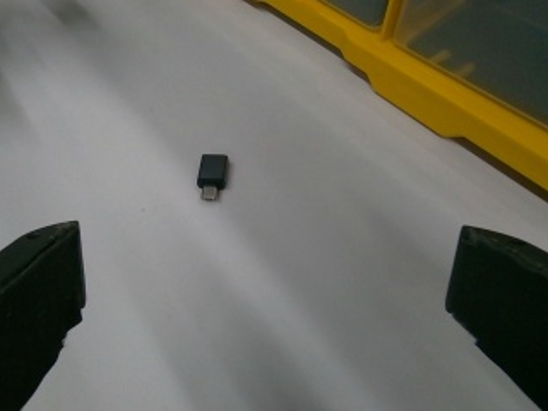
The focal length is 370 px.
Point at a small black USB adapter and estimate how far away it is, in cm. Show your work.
Pixel: (213, 163)
Opposite edges: (197, 177), (226, 177)
Size in the image = 226 - 197 = 29 px
Real size ~ 1.5 cm
Distance from the camera = focal length * real size / size in the image = 370 * 1.5 / 29 = 19.1 cm
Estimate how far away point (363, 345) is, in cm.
15.3
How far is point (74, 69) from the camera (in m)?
0.27
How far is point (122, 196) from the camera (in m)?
0.20
